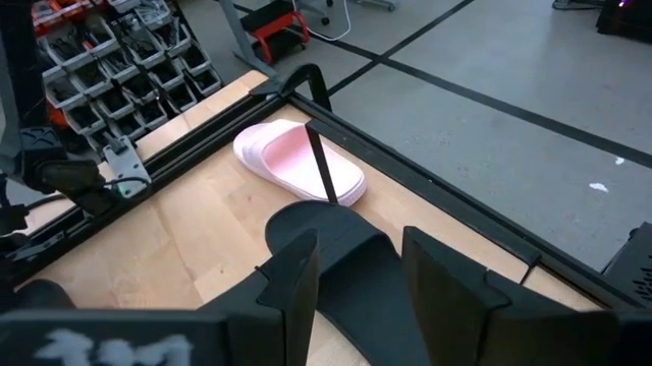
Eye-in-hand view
Prompt: With 13 inches more along my pointing direction, would I still be short of the black slide at column 363, row 298? Reply YES or NO.
Response: NO

Prompt: distance left right from fingers to the pink slide at column 272, row 150?
Response: left: 3.6 inches

Prompt: I need to line up with the black slide at column 363, row 298. How far sideways?
Response: right: 0.8 inches

Prompt: wrist view, fingers at the black slide at column 363, row 298, up or down?
Response: down

Prompt: If the gripper moves 20 inches in the direction it points, is it still short of the pink slide at column 272, row 150, or not? Reply YES or NO.
Response: NO

